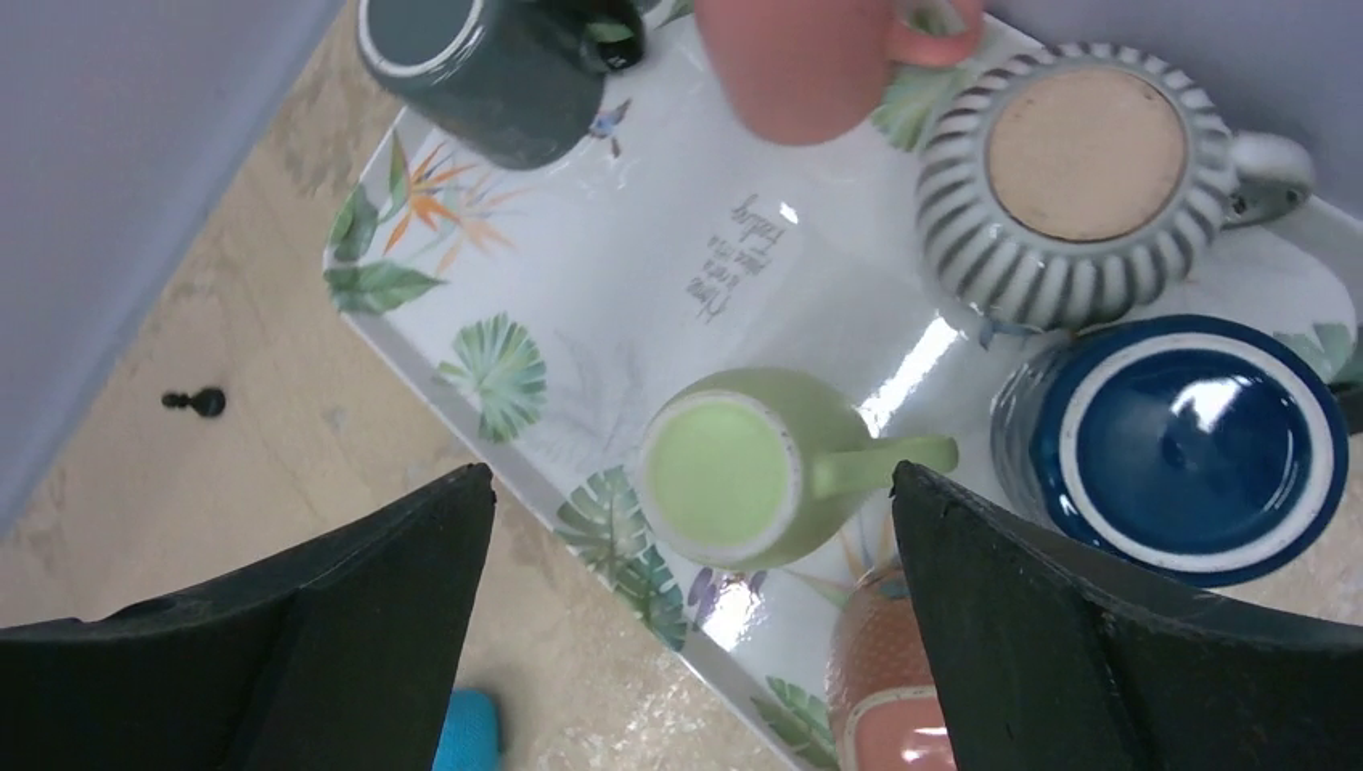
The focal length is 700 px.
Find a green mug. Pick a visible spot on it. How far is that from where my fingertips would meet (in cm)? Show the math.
Where the fingertips would meet: pixel (685, 519), depth ≈ 14.8 cm
Green mug: pixel (764, 461), depth ≈ 22.1 cm
Ahead = object depth − fingertip depth = 22.1 − 14.8 = 7.3 cm
Right of the fingertips ≈ 2.4 cm
Down from the fingertips ≈ -0.5 cm
Straight-line distance = √(ahead² + right² + down²) = √(7.3² + 2.4² + (-0.5)²) = 7.7 cm
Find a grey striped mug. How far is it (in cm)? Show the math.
Location: (1090, 175)
Edges: (1016, 56), (1165, 286)
Size in the image = √((1165 − 1016)² + (286 − 56)²) = 274 px
Physical size ≈ 9.2 cm
Distance = focal length × physical size / size in the image = 700 × 9.2 / 274 = 23.5 cm
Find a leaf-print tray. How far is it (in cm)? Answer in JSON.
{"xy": [552, 289], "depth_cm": 36.9}
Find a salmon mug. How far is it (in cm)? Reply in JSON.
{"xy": [802, 52], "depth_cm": 26.3}
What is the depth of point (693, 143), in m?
0.35
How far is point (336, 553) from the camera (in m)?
0.09
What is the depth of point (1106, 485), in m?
0.21
